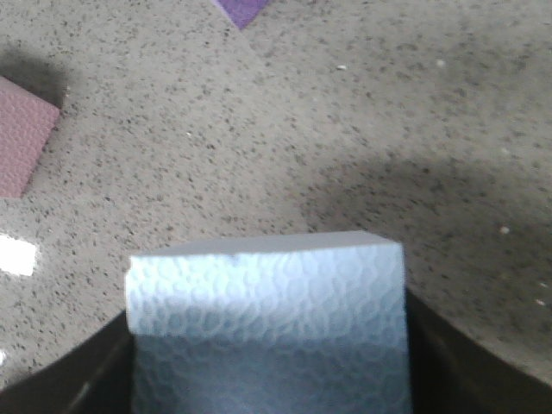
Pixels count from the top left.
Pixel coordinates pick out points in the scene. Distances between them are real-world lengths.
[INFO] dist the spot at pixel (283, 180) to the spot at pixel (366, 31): 9 cm.
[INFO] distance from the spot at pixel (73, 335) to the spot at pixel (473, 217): 22 cm.
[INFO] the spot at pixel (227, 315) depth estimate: 9 cm.
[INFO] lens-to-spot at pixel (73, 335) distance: 24 cm.
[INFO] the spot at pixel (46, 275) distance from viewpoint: 25 cm.
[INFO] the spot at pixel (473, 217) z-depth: 20 cm.
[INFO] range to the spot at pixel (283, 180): 22 cm.
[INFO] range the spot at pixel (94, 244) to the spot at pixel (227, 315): 18 cm.
